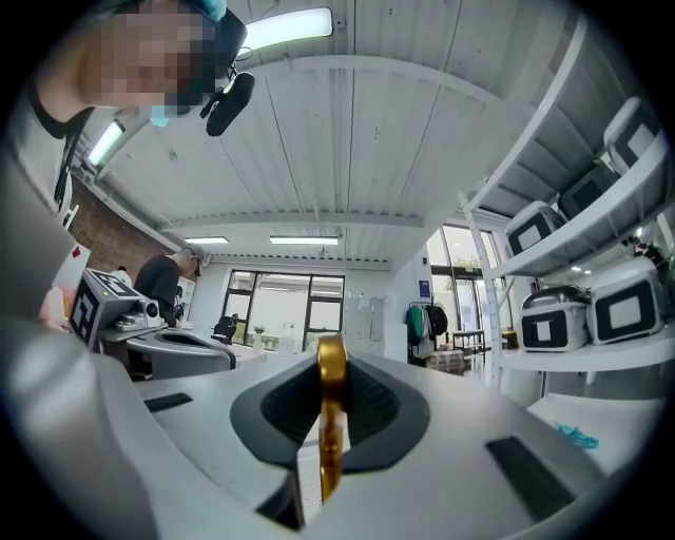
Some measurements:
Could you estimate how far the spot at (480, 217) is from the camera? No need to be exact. 374 cm
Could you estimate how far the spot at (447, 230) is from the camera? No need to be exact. 421 cm
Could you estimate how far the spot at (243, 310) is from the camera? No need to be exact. 376 cm
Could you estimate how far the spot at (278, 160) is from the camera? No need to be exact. 150 cm
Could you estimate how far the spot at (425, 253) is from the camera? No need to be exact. 382 cm
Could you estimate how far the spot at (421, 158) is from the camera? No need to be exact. 138 cm
